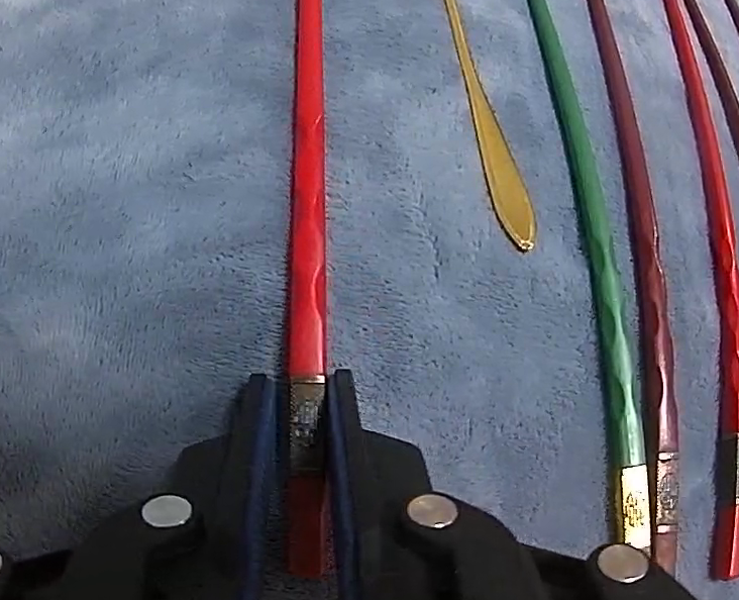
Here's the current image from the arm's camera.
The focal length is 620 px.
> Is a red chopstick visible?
Yes.
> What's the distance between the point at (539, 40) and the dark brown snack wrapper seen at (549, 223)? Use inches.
Not in the image.
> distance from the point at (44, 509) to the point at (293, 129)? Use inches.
About 4 inches.
